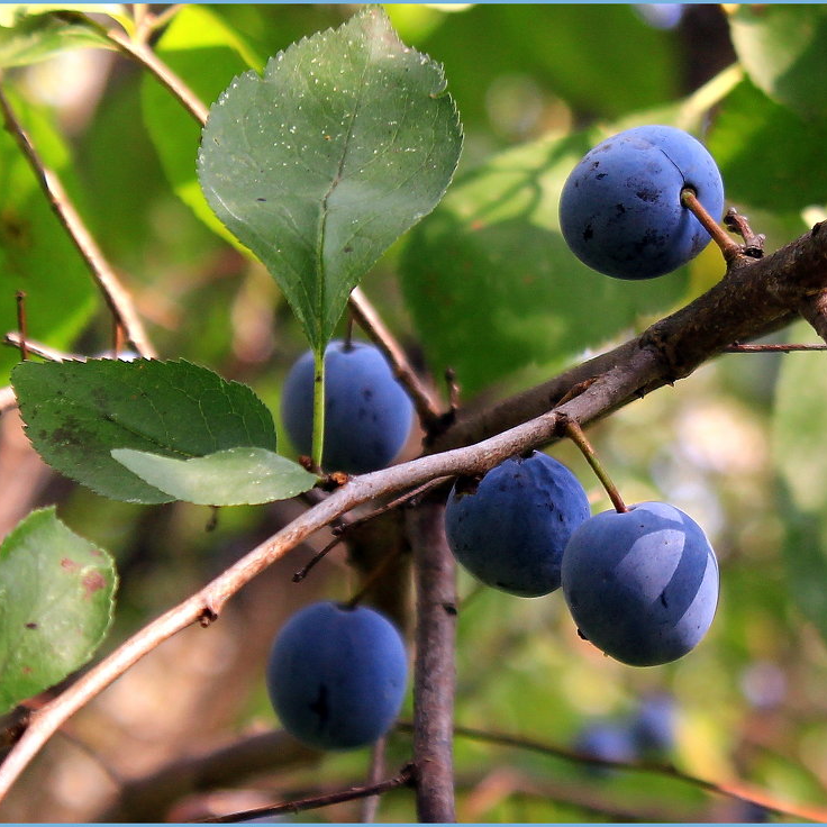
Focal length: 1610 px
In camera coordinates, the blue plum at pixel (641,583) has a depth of 7 inches.
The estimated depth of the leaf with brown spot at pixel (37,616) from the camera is 7 inches.
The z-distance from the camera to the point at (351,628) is 9 inches.
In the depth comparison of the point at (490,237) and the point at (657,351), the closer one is the point at (657,351).
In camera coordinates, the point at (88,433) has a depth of 7 inches.
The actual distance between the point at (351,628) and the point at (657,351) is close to 3 inches.
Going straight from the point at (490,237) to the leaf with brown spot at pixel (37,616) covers 4 inches.
